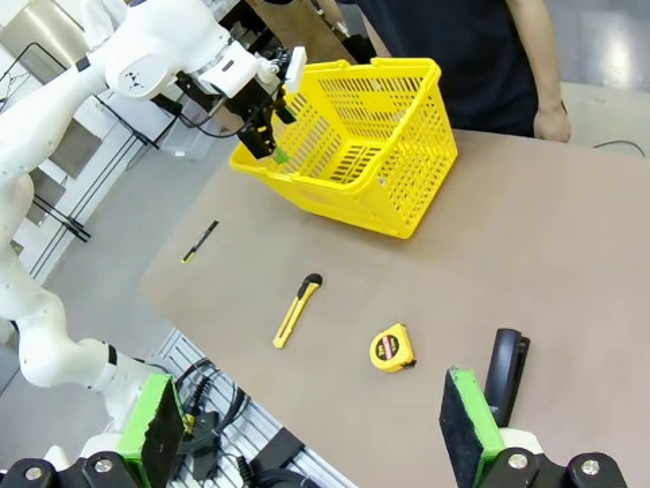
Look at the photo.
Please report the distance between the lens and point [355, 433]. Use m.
0.65 m
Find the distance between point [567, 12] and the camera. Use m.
2.21 m
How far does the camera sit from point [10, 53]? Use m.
3.45 m
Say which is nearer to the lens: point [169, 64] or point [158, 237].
point [169, 64]
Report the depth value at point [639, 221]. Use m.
0.57 m
